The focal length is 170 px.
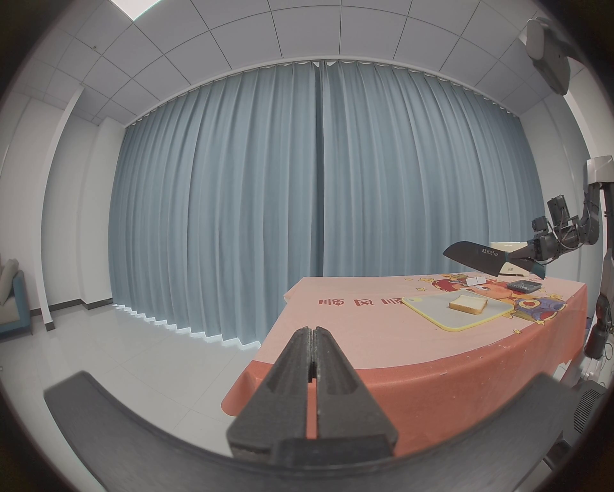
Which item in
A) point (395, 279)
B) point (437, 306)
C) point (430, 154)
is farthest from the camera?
point (430, 154)

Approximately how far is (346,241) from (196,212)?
1.318 m

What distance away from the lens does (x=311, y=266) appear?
1199 millimetres

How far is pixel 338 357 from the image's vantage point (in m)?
0.058

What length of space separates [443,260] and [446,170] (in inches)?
30.79

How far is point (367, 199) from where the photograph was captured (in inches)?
48.22

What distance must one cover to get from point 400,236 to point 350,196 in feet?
1.587

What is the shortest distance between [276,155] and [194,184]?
0.820 metres

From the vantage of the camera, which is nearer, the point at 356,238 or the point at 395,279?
the point at 395,279

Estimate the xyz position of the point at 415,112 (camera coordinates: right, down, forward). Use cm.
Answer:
(102.1, -123.9, 110.9)

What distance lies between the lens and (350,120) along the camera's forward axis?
3.828 ft

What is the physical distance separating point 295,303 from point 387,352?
25.8 cm

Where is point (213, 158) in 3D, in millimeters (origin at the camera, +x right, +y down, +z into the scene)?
(-851, -799, 1299)

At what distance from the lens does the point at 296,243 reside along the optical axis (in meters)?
1.222

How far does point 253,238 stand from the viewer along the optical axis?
1.296 m

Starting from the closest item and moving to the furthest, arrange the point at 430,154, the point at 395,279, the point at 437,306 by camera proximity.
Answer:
the point at 437,306 < the point at 395,279 < the point at 430,154

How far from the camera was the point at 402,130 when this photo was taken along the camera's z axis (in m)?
1.141

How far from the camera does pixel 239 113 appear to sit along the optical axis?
1283mm

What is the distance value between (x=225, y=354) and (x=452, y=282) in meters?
1.600

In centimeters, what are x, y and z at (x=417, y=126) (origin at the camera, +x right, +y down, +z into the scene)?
(99.3, -107.1, 111.5)

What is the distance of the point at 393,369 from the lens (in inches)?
6.23

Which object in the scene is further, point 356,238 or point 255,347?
point 255,347

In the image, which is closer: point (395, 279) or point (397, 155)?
point (395, 279)
